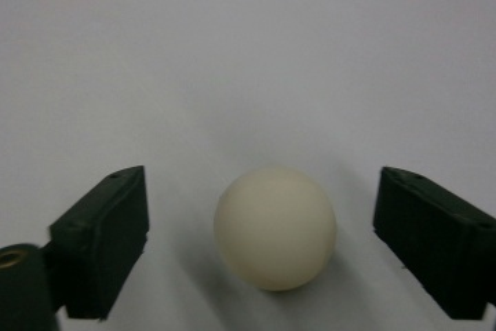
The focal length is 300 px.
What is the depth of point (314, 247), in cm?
8.6
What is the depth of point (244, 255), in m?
0.09
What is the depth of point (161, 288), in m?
0.11
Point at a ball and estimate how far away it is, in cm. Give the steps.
Pixel: (276, 226)
Opposite edges: (274, 167), (274, 290)
Size in the image = 290 − 167 = 123 px
Physical size ≈ 3.7 cm
Depth = focal length × physical size ÷ size in the image = 300 × 3.7 ÷ 123 = 9.0 cm
